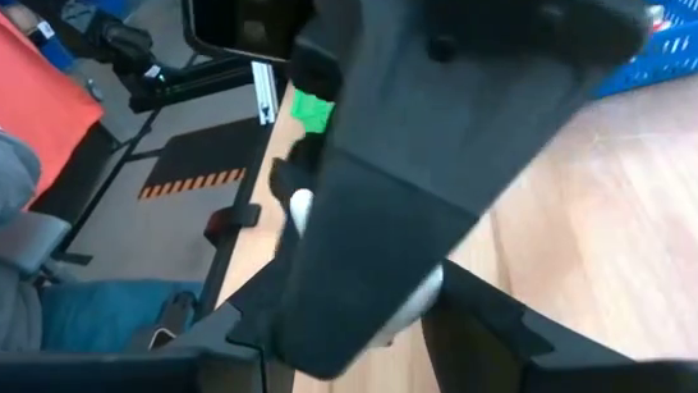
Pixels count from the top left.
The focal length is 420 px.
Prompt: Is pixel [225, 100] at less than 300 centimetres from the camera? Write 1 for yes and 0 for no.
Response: 1

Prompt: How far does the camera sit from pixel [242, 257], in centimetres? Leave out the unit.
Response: 37.2

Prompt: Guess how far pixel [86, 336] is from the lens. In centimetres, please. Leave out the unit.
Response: 63.6

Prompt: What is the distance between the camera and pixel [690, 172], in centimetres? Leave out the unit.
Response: 29.9

